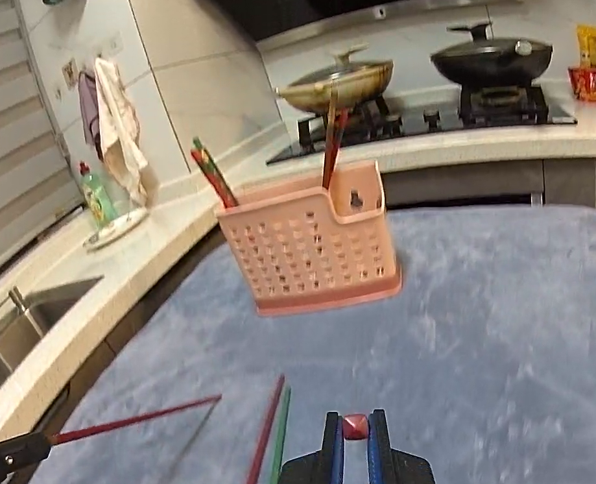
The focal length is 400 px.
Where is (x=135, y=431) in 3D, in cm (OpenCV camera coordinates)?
(-18.8, 19.8, 38.5)

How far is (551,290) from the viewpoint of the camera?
370 millimetres

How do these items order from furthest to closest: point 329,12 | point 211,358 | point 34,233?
point 329,12 → point 34,233 → point 211,358

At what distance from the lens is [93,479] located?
33.6 centimetres

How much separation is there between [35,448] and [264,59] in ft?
4.750

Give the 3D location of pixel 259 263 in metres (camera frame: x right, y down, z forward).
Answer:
(-0.045, 0.025, 0.477)

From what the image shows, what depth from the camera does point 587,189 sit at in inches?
26.42

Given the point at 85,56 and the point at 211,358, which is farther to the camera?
the point at 85,56

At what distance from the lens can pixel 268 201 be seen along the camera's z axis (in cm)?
43.0

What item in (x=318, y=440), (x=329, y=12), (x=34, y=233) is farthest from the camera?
(x=329, y=12)

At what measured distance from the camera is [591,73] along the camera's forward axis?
84.5 cm

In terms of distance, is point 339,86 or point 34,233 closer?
point 339,86

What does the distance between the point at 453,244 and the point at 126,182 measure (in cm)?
91.7

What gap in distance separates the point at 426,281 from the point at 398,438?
0.221m

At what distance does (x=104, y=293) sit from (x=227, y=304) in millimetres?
245

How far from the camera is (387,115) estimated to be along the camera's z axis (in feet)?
3.852

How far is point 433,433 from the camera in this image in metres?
0.274

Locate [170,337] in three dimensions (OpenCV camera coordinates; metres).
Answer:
(-0.181, 0.126, 0.536)

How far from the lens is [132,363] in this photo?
0.511 metres

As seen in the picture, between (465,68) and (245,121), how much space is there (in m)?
0.704

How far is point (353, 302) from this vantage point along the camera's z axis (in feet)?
1.528

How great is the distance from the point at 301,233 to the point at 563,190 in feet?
1.975
